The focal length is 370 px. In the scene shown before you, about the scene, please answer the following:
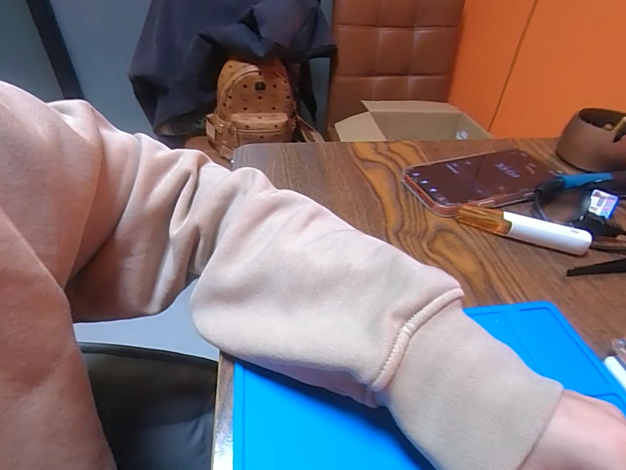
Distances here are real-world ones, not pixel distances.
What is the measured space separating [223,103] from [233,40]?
0.490ft

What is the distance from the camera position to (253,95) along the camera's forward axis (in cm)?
92.4

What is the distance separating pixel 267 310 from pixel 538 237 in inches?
9.75

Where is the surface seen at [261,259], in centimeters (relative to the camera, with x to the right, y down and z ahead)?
(-3.1, 1.5, 22.3)

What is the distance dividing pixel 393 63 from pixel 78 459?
126.4cm

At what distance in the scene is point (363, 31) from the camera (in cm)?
111.1

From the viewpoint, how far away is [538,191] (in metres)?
0.35

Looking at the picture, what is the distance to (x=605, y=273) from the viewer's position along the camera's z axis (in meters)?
0.30

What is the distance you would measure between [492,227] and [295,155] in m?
0.23

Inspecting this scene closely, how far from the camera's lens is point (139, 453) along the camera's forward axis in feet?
1.29

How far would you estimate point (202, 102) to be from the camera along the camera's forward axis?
3.356 ft

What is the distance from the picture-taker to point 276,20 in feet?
2.98

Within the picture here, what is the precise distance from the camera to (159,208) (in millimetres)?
261

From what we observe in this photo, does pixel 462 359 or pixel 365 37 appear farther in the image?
pixel 365 37

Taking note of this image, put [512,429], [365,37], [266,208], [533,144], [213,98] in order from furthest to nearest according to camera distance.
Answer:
[365,37], [213,98], [533,144], [266,208], [512,429]

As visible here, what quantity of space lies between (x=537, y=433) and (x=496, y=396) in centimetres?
1.8

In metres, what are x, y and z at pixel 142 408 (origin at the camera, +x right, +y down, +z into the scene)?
(-0.184, 0.187, 0.395)

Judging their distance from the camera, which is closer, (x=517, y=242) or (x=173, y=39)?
(x=517, y=242)

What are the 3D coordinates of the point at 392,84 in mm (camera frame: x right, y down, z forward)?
(263, -496, 1202)

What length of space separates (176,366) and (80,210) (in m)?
0.26

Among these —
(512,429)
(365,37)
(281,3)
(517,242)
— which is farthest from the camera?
(365,37)

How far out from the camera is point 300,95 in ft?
4.01

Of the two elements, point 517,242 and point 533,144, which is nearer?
point 517,242
